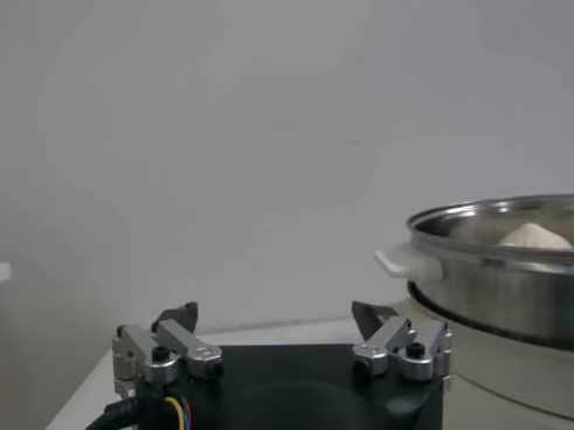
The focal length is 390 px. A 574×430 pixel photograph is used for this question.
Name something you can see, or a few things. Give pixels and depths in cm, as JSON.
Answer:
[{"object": "steamer", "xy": [533, 269], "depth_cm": 27.9}]

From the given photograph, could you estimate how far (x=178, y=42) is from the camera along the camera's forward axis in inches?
24.87

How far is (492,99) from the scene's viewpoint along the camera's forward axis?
27.38 inches

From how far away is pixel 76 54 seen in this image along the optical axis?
619mm

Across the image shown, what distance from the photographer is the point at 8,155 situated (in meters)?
0.633

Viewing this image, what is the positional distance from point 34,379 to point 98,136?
1.600ft

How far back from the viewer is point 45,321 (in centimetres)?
68.4

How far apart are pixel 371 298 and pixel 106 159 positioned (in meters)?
0.541

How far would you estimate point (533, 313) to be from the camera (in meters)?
0.283

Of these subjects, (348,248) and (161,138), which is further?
(348,248)

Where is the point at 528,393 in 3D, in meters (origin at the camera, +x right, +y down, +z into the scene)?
(0.180, 0.133, 0.297)

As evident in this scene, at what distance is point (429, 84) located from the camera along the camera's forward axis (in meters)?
0.681

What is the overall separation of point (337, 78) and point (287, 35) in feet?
0.364

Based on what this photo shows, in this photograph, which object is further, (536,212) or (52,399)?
(52,399)

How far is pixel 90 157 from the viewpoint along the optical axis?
2.123ft

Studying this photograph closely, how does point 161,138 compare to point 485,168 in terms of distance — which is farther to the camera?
point 485,168

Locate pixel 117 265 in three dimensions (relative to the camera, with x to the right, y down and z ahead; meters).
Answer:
(-0.311, 0.093, 0.680)

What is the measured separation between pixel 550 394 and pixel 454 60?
1.844 feet
